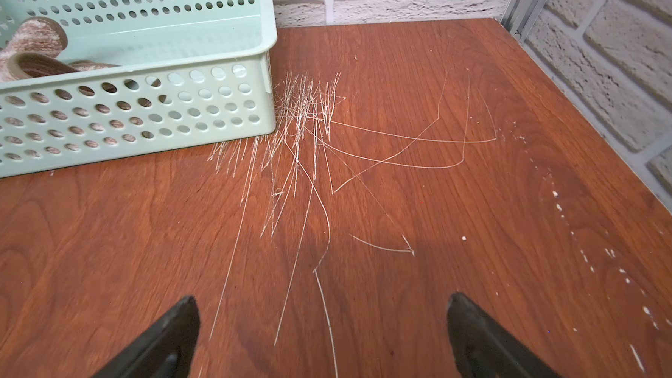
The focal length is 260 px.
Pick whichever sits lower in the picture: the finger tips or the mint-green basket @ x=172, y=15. The finger tips.
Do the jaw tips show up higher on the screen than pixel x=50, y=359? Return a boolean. True.
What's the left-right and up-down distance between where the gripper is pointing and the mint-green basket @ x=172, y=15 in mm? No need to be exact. Left: 220 millimetres / up: 105 millimetres.
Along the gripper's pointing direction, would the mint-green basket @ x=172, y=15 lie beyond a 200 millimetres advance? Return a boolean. True
